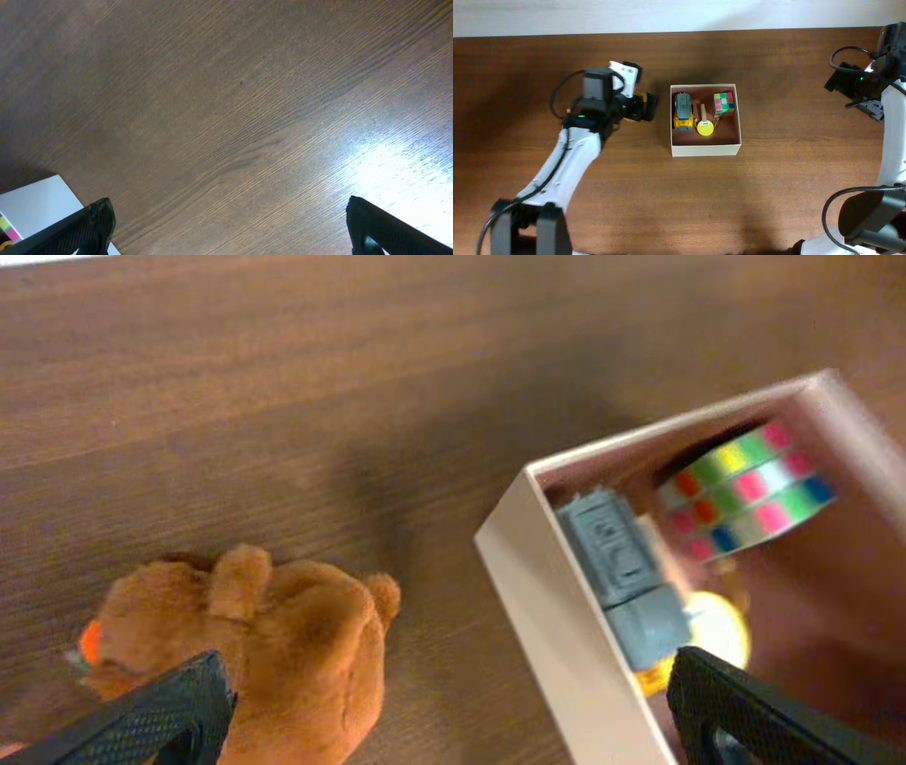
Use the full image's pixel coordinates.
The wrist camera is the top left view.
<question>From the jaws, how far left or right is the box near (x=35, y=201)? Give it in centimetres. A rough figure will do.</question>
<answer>23 cm to the left</answer>
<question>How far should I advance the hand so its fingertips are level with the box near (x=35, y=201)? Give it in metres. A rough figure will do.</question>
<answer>0.14 m</answer>
